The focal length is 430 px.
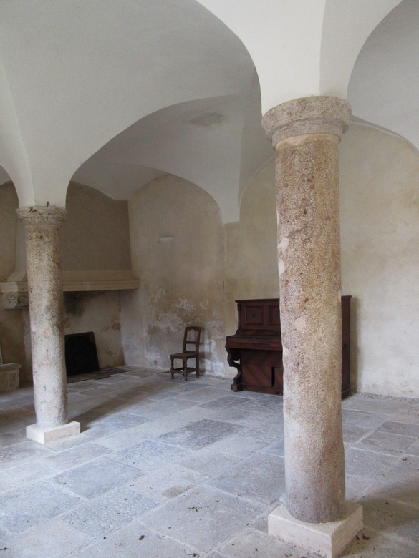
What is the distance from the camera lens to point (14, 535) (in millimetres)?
2697

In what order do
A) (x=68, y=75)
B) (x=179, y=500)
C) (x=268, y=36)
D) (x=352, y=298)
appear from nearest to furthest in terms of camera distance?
(x=268, y=36) < (x=179, y=500) < (x=68, y=75) < (x=352, y=298)

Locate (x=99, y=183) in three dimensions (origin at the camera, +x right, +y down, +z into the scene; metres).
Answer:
(-2.12, -1.85, 8.34)

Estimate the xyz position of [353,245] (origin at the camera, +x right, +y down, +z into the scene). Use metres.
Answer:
(1.97, -0.47, 5.90)

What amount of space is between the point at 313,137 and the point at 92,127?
119 inches

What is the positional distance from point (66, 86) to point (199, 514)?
3.93m

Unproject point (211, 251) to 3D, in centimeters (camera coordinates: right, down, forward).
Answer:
(4, -48, 757)

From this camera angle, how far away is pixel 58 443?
172 inches

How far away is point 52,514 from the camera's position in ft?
9.66

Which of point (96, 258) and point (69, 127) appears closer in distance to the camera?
point (69, 127)

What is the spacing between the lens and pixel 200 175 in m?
7.13

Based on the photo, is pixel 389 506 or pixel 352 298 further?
pixel 352 298

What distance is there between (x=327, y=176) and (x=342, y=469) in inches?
63.8

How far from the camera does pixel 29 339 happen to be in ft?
25.2

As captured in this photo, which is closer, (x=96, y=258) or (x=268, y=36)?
(x=268, y=36)

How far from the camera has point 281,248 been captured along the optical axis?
2.43m

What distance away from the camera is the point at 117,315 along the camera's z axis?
9.20 m

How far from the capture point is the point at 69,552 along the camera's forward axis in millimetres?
2475

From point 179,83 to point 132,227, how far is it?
4.76m

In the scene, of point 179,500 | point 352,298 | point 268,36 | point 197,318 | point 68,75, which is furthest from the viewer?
point 197,318

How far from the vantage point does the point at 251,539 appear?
8.20 ft

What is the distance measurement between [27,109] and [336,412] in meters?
3.91

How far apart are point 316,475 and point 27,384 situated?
637cm
